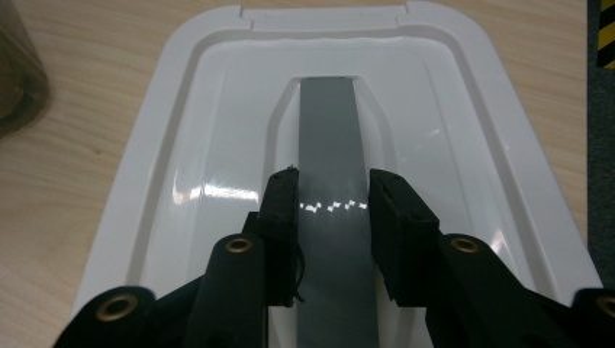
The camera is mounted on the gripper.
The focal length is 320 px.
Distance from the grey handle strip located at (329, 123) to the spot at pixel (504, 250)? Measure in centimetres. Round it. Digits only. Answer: 10
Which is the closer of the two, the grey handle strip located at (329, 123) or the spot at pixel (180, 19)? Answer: grey handle strip located at (329, 123)
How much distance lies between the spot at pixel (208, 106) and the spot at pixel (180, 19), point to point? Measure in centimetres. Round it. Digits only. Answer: 8
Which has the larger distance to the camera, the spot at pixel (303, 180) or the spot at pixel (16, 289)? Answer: spot at pixel (16, 289)
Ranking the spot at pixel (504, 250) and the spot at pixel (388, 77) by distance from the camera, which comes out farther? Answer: spot at pixel (388, 77)
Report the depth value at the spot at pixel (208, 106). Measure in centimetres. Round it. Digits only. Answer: 18
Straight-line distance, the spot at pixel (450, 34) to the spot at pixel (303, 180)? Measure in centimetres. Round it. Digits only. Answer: 14
